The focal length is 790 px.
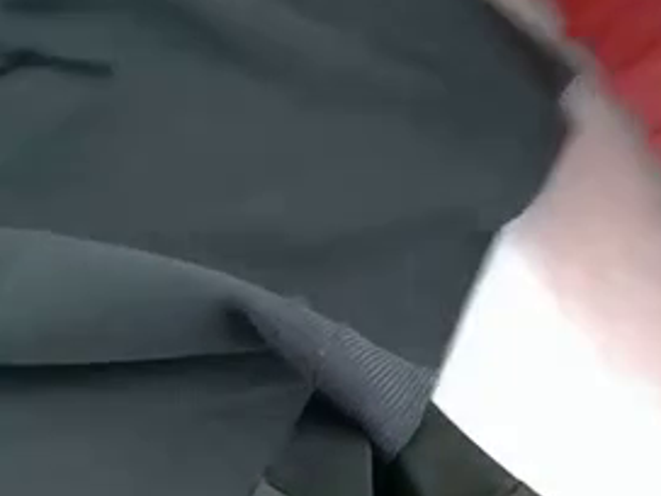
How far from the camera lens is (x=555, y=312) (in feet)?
1.133

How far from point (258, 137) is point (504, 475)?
241 millimetres

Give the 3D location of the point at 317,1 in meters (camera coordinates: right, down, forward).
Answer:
(-0.006, -0.102, 0.330)

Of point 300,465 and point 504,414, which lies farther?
point 504,414

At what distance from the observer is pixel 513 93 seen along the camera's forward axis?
34.8cm

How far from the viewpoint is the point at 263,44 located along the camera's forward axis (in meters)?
0.311

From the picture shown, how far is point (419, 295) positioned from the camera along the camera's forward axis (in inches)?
12.31

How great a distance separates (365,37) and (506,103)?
0.223 feet

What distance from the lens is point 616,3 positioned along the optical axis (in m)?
0.330

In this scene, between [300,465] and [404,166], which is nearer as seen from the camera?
[300,465]

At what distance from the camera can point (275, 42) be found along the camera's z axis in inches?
12.28

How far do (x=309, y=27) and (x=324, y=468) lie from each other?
0.266m

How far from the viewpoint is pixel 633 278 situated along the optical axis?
36.4cm

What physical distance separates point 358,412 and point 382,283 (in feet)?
0.718

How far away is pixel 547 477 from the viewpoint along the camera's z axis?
0.324 m

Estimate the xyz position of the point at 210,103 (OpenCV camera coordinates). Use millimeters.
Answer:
(-47, -55, 302)

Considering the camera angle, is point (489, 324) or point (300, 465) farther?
point (489, 324)

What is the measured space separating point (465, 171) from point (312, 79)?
7.4cm

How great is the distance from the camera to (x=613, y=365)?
349 mm

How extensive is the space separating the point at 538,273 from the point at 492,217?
0.038 metres

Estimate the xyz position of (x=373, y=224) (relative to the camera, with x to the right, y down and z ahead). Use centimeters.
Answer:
(1.6, -0.9, 30.7)
